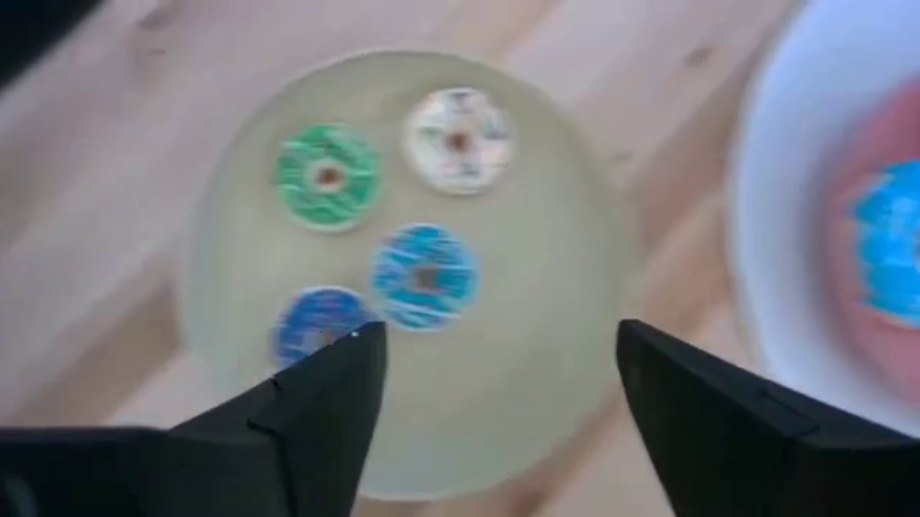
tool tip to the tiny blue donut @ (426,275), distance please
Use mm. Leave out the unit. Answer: 102
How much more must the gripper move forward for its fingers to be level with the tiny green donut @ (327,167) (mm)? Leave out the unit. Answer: 112
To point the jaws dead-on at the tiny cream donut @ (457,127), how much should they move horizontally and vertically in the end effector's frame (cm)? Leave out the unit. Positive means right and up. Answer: (-1.3, 4.1)
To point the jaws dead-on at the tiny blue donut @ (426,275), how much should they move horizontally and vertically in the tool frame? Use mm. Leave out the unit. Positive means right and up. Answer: (-27, -20)
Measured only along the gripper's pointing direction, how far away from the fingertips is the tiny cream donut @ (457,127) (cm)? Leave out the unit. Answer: 12.4
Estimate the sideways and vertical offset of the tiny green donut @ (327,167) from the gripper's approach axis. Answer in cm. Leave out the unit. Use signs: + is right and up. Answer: (-7.1, 2.5)
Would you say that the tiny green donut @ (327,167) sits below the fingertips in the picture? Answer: no
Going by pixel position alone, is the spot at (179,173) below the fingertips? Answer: no
